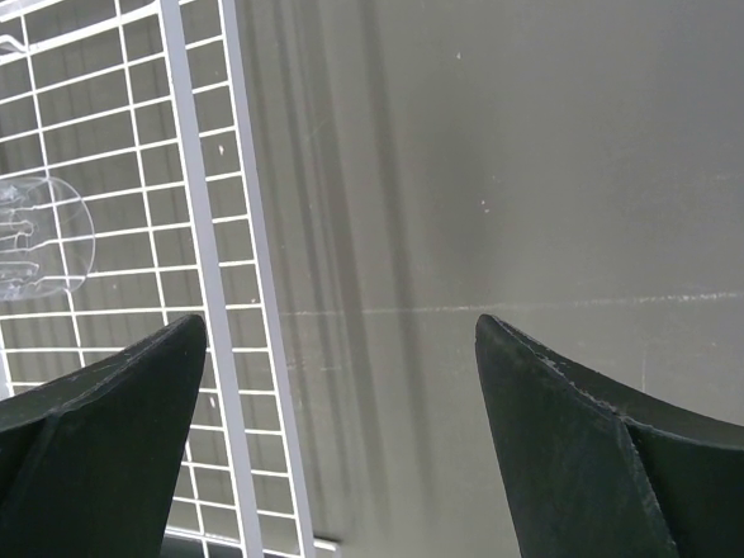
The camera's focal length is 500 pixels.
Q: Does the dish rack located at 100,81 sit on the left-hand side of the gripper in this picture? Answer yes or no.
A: Yes.
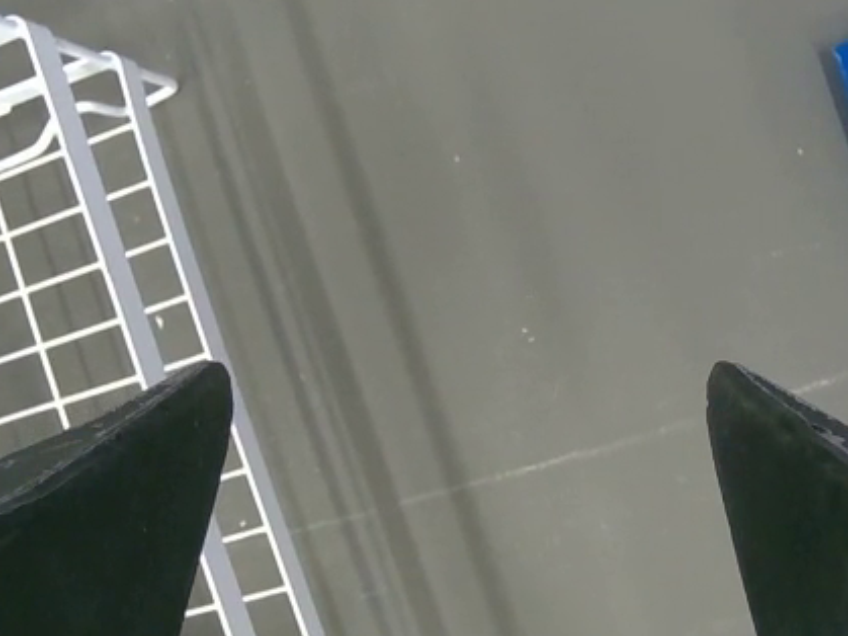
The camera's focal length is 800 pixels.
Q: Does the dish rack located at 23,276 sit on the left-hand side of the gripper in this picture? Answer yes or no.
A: Yes.
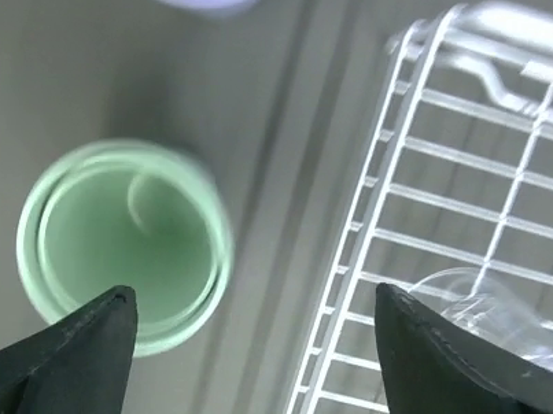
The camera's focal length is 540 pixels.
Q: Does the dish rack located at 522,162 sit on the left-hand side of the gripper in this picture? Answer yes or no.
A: No.
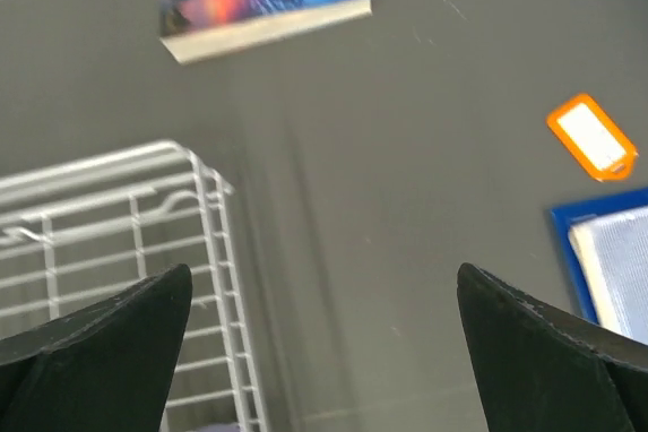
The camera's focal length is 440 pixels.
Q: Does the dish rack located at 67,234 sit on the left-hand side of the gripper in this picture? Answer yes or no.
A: Yes.
